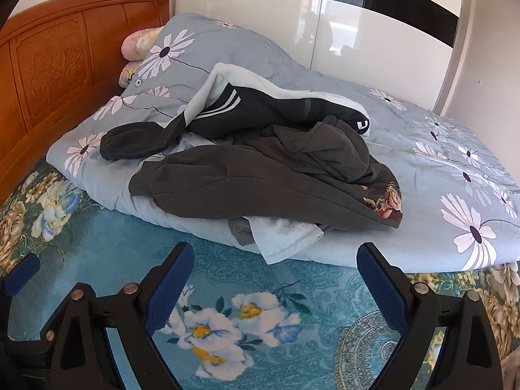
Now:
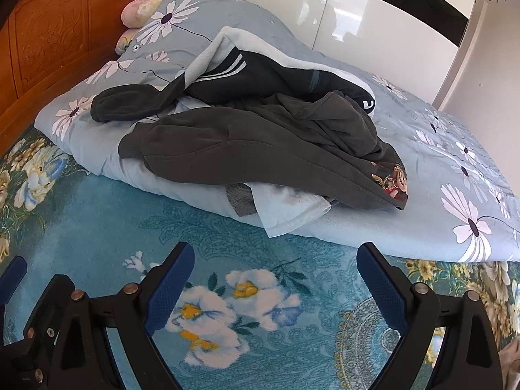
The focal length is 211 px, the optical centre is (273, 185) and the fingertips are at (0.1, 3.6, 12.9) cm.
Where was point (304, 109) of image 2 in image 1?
[294, 144]
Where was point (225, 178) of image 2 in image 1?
[226, 213]
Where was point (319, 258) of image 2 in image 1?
[318, 279]
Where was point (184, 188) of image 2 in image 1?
[191, 222]
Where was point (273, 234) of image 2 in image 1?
[271, 261]
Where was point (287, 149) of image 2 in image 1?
[281, 182]
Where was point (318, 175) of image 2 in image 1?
[310, 205]
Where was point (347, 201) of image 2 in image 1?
[340, 226]
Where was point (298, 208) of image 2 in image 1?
[292, 237]
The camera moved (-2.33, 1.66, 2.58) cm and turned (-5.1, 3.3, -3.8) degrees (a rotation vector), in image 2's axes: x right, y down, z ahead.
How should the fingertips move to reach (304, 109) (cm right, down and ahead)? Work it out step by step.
Match in image 1: (294, 144)
Lens distortion: small
Corrected for the turn = (294, 144) rotated by (5.1, -3.3, 3.8) degrees = (285, 125)
Disparity in x = 285 - 304 = -19 px
Pixels from centre = 285 - 273 = 12 px
Depth = (focal length * move right - pixels from centre * move ahead) / disparity = (211 * (-2.33) - 12 * 2.58) / (-19) = (-491.63 - 30.96) / (-19) = -522.59 / (-19) = 27.5 cm
Right of the camera ~ 4.2 cm
Down from the camera ~ -10.4 cm
From the fingertips = (right, down, depth) - fingertips = (4.2, -10.4, 27.5) - (0.1, 3.6, 12.9) = (4.1, -14.0, 14.6) cm
Between the fingers? no
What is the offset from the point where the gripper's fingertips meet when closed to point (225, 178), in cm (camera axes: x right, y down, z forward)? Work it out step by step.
Match in image 1: (226, 213)
Lens distortion: small
Corrected for the turn = (226, 213) rotated by (5.1, -3.3, 3.8) degrees = (212, 191)
Disparity in x = 212 - 225 = -13 px
Pixels from centre = 212 - 273 = -61 px
Depth = (focal length * move right - pixels from centre * move ahead) / disparity = (211 * (-2.33) - (-61) * 2.58) / (-13) = (-491.63 - (-157.38)) / (-13) = -334.25 / (-13) = 25.7 cm
Right of the camera = (x - centre x) * depth / focal length = (225 - 273) * 25.7 / 211 = -5.8 cm
Down from the camera = (y - centre y) * depth / focal length = (178 - 185) * 25.7 / 211 = -0.9 cm
From the fingertips = (right, down, depth) - fingertips = (-5.8, -0.9, 25.7) - (0.1, 3.6, 12.9) = (-5.9, -4.5, 12.8) cm
Between the fingers? no
